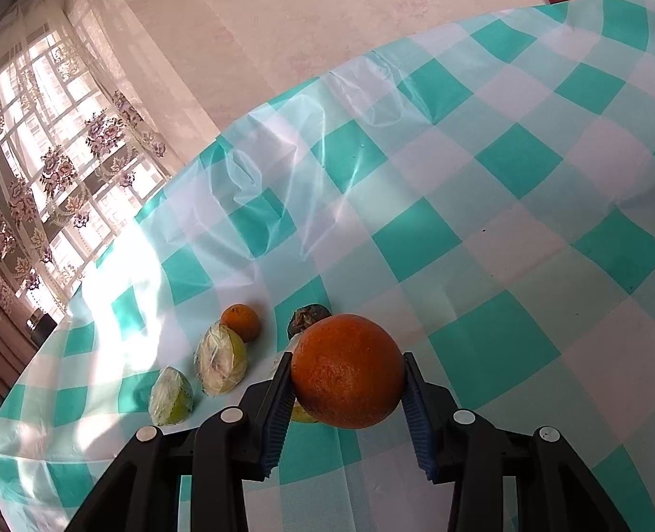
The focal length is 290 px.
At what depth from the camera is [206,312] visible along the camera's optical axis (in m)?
0.296

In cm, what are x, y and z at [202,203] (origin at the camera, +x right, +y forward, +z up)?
(-13.1, 28.3, 6.7)

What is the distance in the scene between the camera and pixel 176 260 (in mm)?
301

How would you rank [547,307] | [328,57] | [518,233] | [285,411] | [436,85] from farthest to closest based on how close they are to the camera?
[328,57] → [436,85] → [518,233] → [547,307] → [285,411]

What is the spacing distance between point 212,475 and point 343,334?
0.065 m

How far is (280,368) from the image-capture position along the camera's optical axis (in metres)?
0.102

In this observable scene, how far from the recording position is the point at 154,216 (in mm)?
290

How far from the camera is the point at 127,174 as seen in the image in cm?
87.8

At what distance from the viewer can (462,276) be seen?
176 millimetres

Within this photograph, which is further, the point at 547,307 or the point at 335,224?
the point at 335,224

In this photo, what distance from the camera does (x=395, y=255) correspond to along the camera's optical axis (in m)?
0.224

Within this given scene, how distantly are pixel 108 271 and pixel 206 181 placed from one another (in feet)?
0.641

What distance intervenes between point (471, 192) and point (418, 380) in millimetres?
171

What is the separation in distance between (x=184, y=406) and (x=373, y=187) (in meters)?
0.267

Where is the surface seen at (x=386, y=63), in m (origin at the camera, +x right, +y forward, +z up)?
(0.054, 0.236, 0.204)

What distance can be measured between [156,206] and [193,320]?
0.136 m

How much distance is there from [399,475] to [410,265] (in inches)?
5.72

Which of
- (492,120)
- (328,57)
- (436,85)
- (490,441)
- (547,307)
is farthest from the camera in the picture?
(328,57)

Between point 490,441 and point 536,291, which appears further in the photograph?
point 536,291

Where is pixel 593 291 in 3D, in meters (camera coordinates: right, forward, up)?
(0.143, 0.109, -0.010)

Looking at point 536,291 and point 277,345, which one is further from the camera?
point 277,345

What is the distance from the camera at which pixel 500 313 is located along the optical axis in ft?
0.461

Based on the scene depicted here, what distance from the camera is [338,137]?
264 mm
